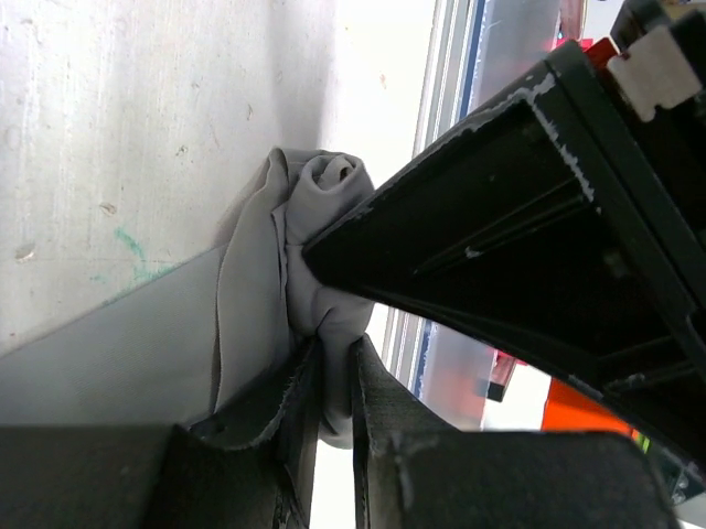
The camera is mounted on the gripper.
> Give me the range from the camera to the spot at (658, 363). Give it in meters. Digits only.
0.083
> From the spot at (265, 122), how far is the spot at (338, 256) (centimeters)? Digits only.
4.0
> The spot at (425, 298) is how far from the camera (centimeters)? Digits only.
11.0
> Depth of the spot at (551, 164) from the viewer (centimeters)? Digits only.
8.0
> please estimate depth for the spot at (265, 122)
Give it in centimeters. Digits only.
11.3
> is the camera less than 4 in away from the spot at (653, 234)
yep
